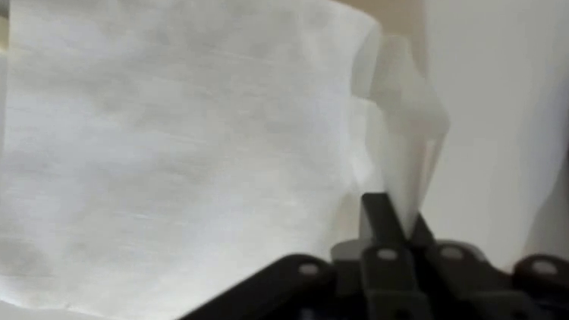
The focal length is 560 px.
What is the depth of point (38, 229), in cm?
19.1
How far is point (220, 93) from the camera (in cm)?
18.6
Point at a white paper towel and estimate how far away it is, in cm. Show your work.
Pixel: (193, 125)
Edge pixels: (6, 114), (429, 175)
Size in the image = √((429 − 6)² + (175 − 114)²) = 427 px
Actual size ≈ 13.2 cm
Depth = focal length × actual size ÷ size in the image = 560 × 13.2 ÷ 427 = 17.3 cm
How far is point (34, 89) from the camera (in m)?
0.176
